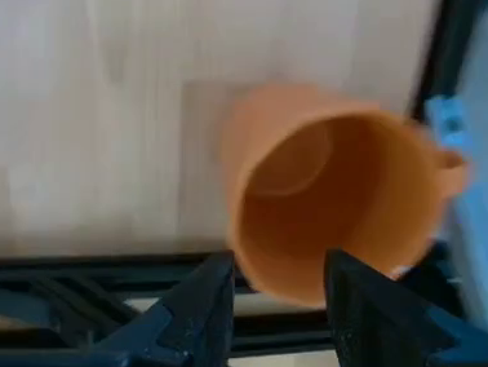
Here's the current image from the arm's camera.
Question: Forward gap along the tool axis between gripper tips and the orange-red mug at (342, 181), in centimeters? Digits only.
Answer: 13.2

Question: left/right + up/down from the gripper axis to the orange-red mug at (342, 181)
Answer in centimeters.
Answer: right by 4.9 and down by 2.2

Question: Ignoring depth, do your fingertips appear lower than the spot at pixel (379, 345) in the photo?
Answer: no

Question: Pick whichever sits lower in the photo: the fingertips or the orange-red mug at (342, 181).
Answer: the fingertips

